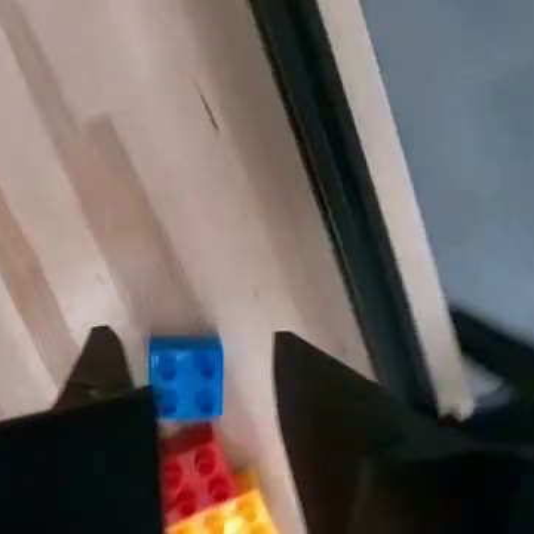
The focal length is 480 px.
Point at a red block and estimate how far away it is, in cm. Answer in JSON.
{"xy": [198, 482], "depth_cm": 21.3}
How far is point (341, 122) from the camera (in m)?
0.196
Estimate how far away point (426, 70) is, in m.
0.929
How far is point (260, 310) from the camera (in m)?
0.222
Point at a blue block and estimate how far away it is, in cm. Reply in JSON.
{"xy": [186, 358], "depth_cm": 20.3}
